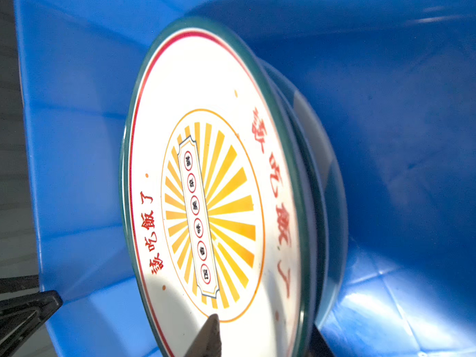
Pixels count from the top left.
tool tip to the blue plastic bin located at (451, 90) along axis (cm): 3.7
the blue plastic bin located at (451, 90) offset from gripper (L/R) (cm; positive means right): 7.8
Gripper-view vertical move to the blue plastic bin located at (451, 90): up
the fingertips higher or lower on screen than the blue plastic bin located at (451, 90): lower
